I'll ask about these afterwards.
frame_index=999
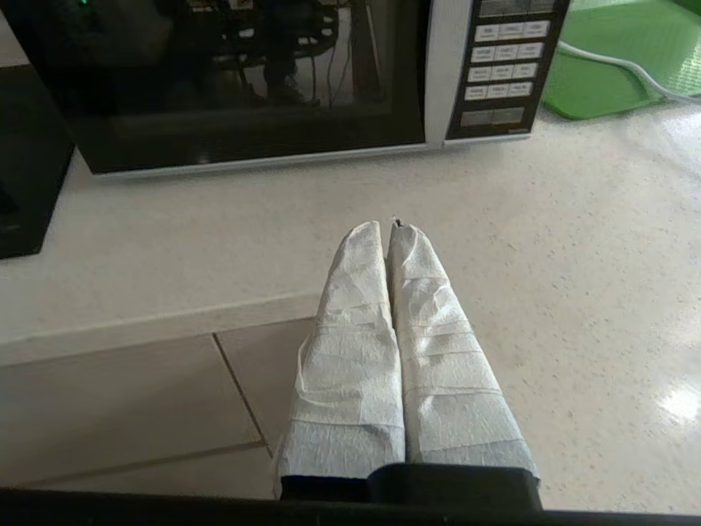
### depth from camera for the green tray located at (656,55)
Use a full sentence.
The distance between the lens and the green tray located at (656,55) is 0.738 metres.

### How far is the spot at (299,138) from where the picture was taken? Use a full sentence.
The range from the camera to the spot at (299,138) is 0.532 metres.

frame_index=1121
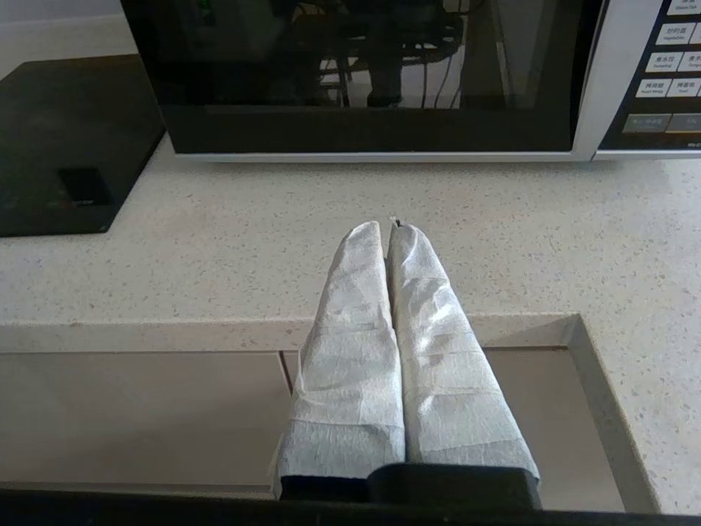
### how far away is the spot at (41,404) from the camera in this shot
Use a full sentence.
The spot at (41,404) appears at a camera distance of 0.456 metres.

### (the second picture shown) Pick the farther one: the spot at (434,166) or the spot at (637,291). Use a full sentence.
Looking at the spot at (434,166) and the spot at (637,291), the one further back is the spot at (434,166).

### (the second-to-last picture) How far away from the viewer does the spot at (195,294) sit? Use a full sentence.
The spot at (195,294) is at a depth of 0.453 metres.

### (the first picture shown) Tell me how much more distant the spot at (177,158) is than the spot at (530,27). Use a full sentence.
Relative to the camera, the spot at (177,158) is deeper than the spot at (530,27) by 0.076 metres.

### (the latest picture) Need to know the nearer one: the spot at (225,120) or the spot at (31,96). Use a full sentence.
Between the spot at (225,120) and the spot at (31,96), the one more in the foreground is the spot at (225,120).

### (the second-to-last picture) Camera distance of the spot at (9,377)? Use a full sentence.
Along the camera's viewing axis, the spot at (9,377) is 0.459 metres out.

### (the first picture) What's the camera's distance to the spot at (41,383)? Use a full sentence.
Measured from the camera, the spot at (41,383) is 0.476 metres away.

